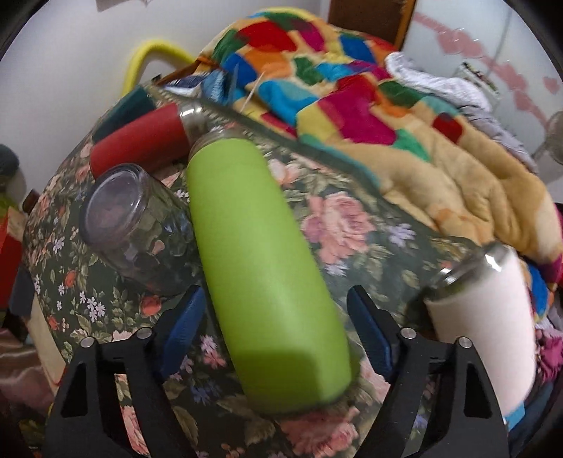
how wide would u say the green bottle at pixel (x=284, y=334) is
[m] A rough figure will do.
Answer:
I'd say 0.06 metres.
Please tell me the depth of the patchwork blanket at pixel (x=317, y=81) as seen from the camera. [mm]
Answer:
472 millimetres from the camera.
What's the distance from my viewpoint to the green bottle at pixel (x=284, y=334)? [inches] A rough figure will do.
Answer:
3 inches or so.
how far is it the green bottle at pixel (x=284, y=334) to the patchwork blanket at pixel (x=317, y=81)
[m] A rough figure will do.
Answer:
Looks like 0.60 metres.
